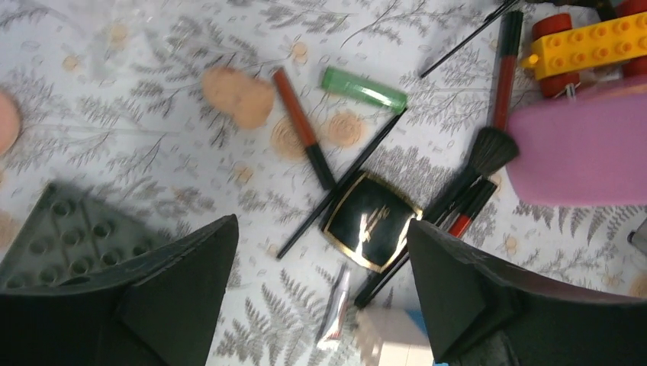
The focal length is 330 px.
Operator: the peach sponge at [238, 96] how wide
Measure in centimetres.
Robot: Around 3.3 centimetres, I'd say.
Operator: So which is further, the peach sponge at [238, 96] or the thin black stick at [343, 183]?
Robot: Looks like the thin black stick.
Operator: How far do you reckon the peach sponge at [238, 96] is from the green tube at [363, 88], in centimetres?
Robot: Around 9.5 centimetres, point to point.
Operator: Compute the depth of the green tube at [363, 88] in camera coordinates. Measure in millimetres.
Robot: 255 millimetres.
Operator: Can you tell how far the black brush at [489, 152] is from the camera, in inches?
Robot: 10.6 inches or so.
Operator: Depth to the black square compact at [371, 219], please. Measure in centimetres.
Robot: 25.8 centimetres.
